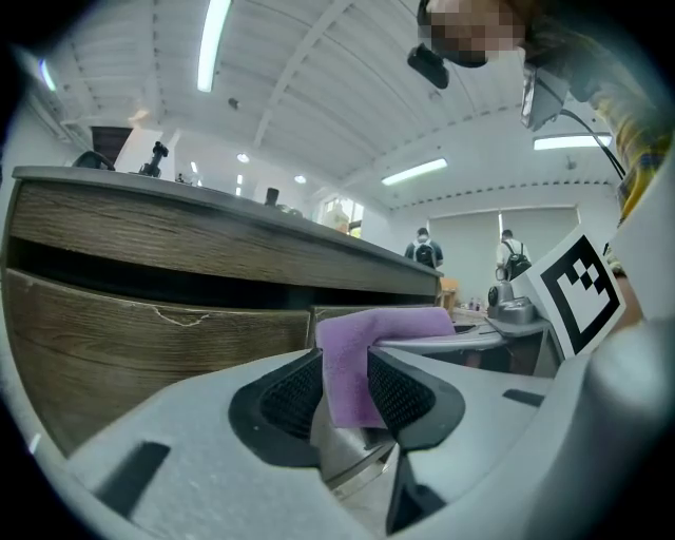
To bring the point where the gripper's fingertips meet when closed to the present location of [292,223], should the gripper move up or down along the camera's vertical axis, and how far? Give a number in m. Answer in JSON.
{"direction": "up", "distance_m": 0.099}

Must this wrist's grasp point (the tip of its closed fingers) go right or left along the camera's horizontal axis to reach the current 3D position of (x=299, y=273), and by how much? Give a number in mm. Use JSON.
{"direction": "left", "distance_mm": 53}

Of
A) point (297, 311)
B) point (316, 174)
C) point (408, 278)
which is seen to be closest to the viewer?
point (297, 311)

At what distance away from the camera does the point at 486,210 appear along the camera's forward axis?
2632 mm

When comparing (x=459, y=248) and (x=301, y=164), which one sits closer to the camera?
(x=301, y=164)

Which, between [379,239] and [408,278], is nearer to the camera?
[408,278]

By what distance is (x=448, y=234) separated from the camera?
3.368m

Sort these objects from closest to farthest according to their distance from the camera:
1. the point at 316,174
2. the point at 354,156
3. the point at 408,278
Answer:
1. the point at 408,278
2. the point at 354,156
3. the point at 316,174

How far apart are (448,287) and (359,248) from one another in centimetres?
355.8

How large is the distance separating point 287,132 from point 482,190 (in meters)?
3.948

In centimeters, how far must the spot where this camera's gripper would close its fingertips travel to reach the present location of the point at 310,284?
8.1

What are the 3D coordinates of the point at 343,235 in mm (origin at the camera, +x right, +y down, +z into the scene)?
(0, -41, 183)

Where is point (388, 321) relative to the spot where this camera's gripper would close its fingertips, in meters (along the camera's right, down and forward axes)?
(0.032, -0.008, 0.026)

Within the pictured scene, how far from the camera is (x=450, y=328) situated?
0.122 m

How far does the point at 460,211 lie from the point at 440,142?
6.143 feet

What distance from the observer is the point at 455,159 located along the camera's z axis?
2.041m

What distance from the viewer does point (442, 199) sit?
337.4 centimetres

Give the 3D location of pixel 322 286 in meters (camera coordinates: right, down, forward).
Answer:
(-0.024, 0.018, 0.177)

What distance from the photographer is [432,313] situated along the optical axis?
0.132 metres

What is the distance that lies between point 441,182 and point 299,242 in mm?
3815

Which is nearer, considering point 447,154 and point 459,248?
point 447,154

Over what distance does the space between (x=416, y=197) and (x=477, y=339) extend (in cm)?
433.8

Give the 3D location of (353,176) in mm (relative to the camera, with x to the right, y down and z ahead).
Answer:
(211, -1924, 2985)

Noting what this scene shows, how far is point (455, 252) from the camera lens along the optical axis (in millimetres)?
3227

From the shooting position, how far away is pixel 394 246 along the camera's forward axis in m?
4.300

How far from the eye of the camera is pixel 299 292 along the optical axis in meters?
0.166

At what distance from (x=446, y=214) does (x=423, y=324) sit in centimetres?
422.5
